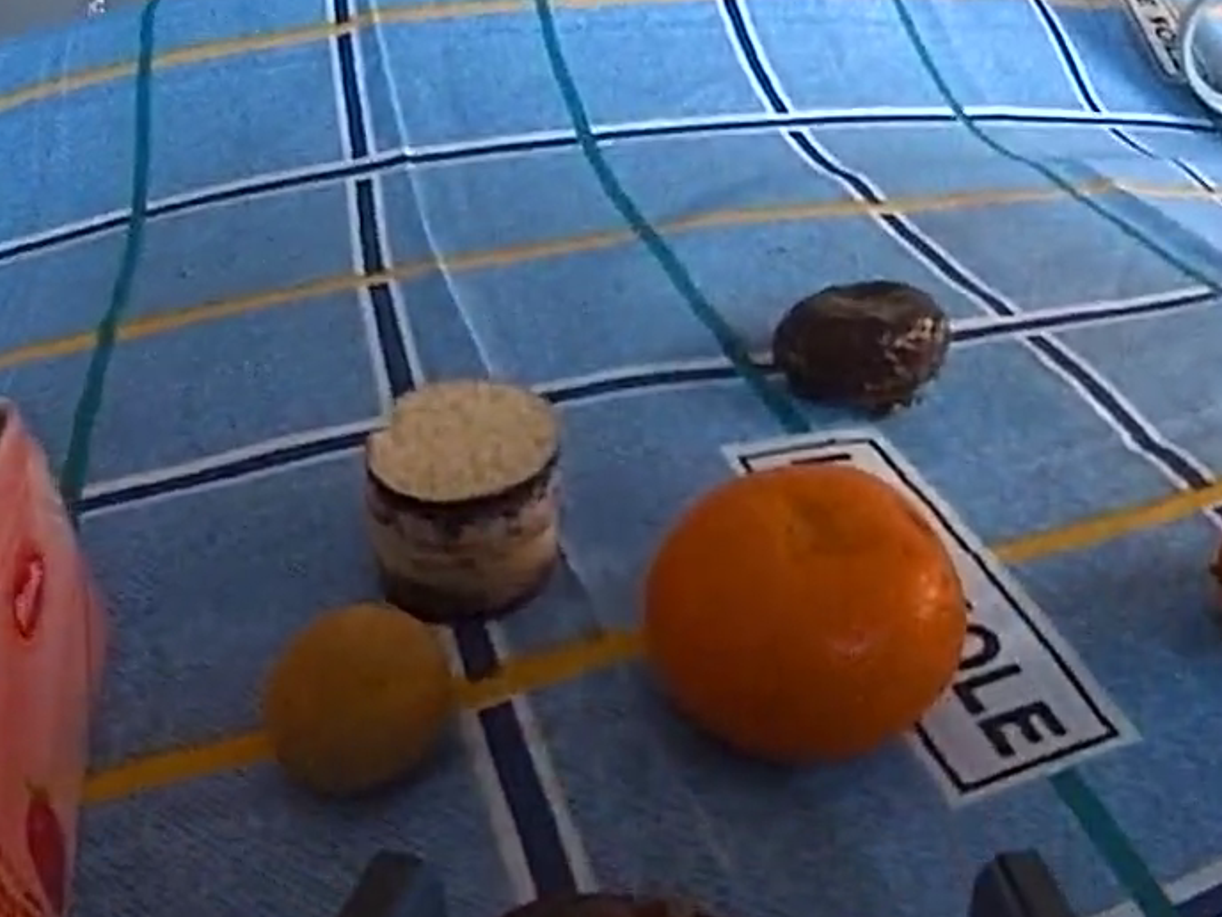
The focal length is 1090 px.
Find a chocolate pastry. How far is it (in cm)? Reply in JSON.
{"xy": [860, 345], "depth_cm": 22.5}
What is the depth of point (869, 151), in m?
0.37
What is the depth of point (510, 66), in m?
0.36
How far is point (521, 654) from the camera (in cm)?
17.8
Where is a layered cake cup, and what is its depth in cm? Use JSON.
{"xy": [466, 523], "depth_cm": 17.1}
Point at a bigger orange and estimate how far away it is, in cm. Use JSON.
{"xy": [807, 615], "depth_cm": 14.6}
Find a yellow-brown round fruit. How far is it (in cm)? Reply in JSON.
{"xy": [359, 701], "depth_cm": 14.6}
